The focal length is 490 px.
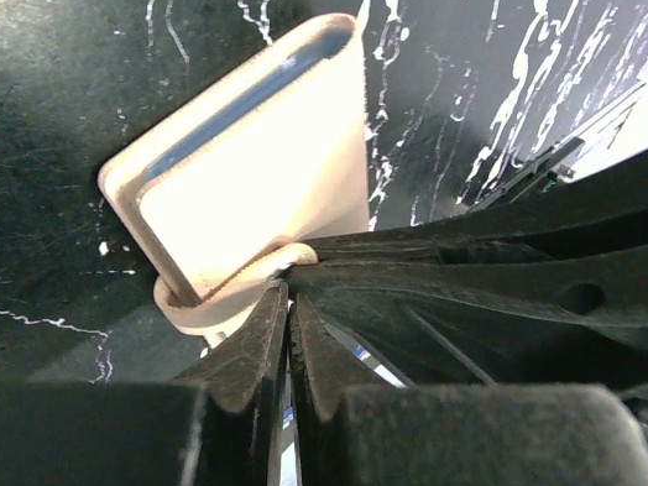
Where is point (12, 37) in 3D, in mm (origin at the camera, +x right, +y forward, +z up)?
(-53, 78, 35)

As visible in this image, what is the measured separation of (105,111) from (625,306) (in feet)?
0.381

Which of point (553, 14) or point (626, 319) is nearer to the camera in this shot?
point (626, 319)

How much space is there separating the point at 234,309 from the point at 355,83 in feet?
0.234

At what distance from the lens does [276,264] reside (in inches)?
5.55

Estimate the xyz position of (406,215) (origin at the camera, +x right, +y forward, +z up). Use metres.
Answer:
(0.043, 0.261, 0.014)

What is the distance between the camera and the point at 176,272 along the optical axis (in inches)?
4.88

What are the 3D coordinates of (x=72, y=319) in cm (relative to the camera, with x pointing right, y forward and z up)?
(-6.6, 12.2, -2.0)

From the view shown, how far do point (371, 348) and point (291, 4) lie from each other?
0.101 m

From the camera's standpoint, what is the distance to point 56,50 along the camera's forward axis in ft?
0.275

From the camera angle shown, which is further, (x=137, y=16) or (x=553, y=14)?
(x=553, y=14)

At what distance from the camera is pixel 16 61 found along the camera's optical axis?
0.262ft

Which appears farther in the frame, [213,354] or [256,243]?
[256,243]

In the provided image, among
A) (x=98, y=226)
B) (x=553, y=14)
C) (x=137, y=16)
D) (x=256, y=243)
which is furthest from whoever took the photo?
(x=553, y=14)

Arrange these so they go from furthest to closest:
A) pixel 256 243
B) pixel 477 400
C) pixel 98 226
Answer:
1. pixel 256 243
2. pixel 98 226
3. pixel 477 400

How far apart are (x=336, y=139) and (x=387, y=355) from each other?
68mm

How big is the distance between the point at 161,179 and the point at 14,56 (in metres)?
0.035

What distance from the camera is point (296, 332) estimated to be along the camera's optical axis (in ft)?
0.347

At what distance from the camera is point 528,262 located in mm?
132

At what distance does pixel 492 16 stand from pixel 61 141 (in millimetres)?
186

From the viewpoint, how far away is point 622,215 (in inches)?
4.76

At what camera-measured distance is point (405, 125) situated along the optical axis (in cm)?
20.3

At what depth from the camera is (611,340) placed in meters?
0.125
